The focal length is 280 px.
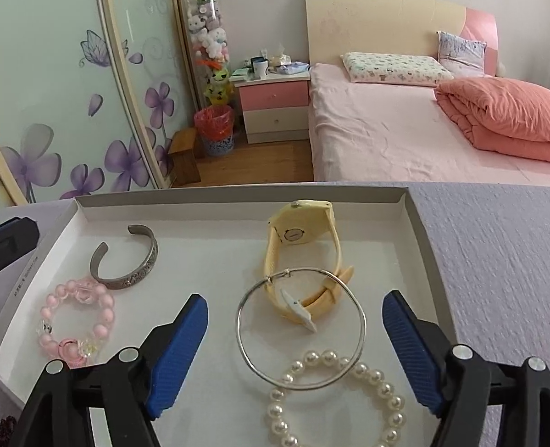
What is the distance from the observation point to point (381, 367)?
0.14 meters

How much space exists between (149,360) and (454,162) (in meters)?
0.99

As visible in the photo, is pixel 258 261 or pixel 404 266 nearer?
pixel 404 266

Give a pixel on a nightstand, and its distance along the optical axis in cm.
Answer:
(274, 108), 170.6 cm

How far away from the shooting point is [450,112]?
103.9 cm

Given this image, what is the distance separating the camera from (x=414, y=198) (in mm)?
187

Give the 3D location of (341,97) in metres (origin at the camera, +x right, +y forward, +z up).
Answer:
(0.313, 1.252, 0.612)

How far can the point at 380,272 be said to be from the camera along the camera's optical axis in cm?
18.3

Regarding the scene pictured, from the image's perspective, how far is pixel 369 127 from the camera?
1.00m

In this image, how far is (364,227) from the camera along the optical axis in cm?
21.2

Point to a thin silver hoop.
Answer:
(301, 328)

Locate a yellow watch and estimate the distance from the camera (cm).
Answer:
(301, 255), 20.1 cm

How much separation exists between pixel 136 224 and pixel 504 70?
8.545ft

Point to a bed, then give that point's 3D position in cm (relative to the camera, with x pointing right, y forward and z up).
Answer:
(411,131), at (52.2, 96.0, 35.7)

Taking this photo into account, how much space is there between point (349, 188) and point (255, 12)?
6.478 ft

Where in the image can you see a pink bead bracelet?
[76,328]

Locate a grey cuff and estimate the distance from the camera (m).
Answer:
(131,266), 0.213 m

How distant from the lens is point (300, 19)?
5.155 ft

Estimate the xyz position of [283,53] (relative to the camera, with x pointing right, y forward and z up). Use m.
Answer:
(0.038, 1.703, 1.175)

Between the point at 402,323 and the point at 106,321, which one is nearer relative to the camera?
the point at 402,323

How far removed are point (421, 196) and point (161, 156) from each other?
158.9 cm

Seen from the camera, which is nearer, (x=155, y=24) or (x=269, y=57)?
(x=155, y=24)

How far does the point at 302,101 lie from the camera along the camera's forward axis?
65.31 inches
